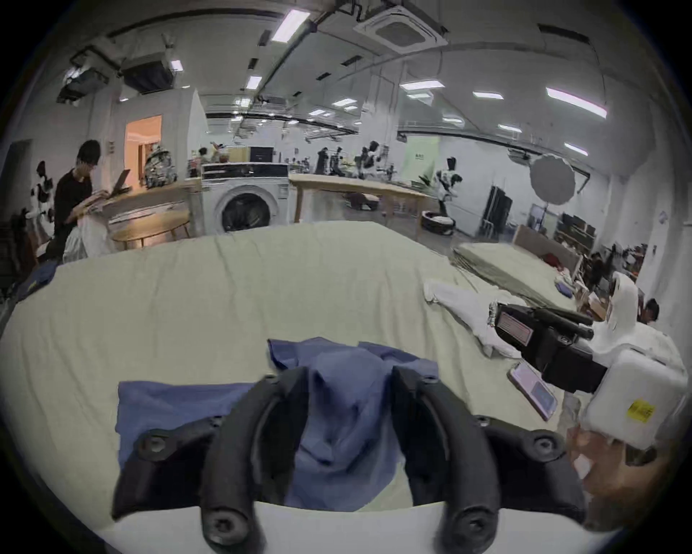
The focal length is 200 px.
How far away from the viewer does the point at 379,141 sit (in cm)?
565.7

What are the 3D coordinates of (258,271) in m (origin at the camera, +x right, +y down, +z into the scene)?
(-0.238, -0.016, 0.525)

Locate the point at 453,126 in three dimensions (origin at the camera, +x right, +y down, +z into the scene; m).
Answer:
(3.543, -4.990, 4.939)

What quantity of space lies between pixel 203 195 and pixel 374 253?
3.582 feet

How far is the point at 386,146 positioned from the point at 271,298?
711.6 cm

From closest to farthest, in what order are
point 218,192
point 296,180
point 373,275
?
1. point 373,275
2. point 218,192
3. point 296,180

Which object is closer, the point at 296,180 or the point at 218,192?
the point at 218,192

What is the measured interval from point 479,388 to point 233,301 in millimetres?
536

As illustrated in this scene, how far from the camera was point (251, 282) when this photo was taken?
1.562 feet

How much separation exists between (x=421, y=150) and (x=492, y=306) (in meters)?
5.196

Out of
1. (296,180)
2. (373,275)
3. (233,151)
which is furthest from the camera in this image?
(233,151)

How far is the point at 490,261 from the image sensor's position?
4.469 feet

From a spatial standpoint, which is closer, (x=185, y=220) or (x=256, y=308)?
(x=256, y=308)

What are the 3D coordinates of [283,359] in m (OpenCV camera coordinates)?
(-0.099, 0.129, 0.298)

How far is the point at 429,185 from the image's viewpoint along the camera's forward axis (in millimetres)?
3584

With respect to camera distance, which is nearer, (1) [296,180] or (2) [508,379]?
(2) [508,379]

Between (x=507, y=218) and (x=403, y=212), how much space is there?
3.216 metres

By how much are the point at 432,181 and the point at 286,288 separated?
4.237m

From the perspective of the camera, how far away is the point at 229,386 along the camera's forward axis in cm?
24.3

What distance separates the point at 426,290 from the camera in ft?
1.754

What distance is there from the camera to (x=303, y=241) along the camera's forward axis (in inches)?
29.34

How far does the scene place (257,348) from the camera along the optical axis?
322 millimetres

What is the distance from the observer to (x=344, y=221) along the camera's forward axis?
41.99 inches
